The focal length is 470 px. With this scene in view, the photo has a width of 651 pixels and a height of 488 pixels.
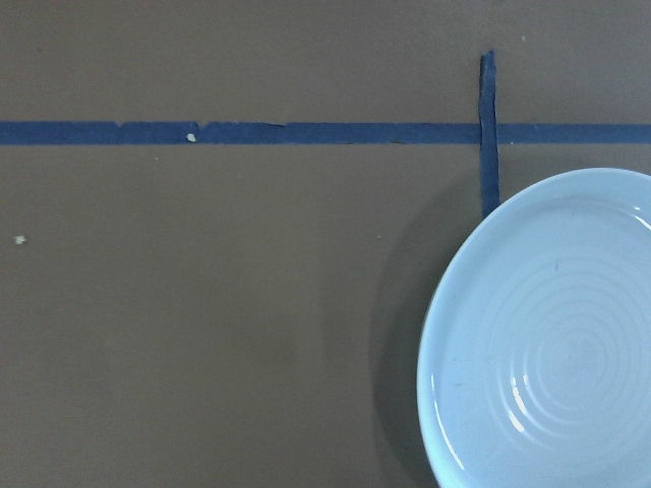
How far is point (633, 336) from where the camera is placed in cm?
22.9

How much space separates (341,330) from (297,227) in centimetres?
4.8

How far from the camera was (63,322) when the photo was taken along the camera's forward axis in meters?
0.183

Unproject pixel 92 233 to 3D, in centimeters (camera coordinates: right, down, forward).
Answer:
(-9.1, -0.5, 18.4)

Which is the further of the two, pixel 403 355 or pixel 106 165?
pixel 403 355

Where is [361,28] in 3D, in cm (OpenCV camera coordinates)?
(1.5, -9.4, 20.4)

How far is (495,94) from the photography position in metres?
0.219

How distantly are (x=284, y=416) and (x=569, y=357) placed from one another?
135mm

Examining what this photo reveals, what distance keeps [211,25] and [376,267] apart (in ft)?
0.398

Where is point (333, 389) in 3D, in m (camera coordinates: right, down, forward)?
(0.003, 0.061, 0.202)

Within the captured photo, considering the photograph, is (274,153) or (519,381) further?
(519,381)

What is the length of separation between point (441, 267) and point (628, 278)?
94 mm

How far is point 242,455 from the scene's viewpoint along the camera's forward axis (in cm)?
19.6

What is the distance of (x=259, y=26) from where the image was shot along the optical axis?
196mm

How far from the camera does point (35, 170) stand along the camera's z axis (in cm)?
18.0

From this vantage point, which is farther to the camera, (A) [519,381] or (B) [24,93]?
(A) [519,381]

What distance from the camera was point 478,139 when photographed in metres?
0.217

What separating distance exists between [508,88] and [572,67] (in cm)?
3.6

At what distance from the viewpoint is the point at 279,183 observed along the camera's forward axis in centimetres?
19.7

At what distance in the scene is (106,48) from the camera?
7.29 inches

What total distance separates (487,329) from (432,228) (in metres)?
0.052
